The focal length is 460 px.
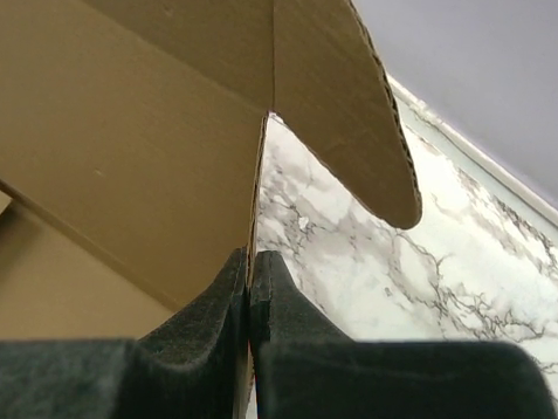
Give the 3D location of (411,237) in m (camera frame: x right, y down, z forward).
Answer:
(0.113, 0.024, 0.397)

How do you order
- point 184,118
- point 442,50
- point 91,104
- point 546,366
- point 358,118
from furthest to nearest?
point 442,50 → point 546,366 → point 91,104 → point 184,118 → point 358,118

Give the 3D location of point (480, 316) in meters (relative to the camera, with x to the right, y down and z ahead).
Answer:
(0.162, 0.086, 0.372)

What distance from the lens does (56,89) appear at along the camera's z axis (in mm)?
198

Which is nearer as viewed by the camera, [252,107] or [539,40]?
[252,107]

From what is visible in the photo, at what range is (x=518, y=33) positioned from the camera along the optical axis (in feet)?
1.126

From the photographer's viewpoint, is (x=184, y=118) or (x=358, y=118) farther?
(x=184, y=118)

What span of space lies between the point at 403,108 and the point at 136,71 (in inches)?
13.89

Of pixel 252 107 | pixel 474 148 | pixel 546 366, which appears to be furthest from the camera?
pixel 474 148

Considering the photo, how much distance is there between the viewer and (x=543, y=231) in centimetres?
40.3

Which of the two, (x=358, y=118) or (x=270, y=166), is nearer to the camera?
(x=358, y=118)

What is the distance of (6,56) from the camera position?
0.204 metres

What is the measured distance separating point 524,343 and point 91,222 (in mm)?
336

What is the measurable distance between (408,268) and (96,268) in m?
0.251

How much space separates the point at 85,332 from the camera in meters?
0.339

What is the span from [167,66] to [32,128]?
13.7 centimetres

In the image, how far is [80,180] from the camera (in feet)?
0.831

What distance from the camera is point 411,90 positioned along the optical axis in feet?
1.529

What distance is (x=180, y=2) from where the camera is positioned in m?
0.121

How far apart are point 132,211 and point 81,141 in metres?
0.045

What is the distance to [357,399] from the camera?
0.032 metres

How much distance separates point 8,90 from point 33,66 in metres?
0.043

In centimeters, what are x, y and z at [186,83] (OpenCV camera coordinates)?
(-2.9, -3.9, 14.3)
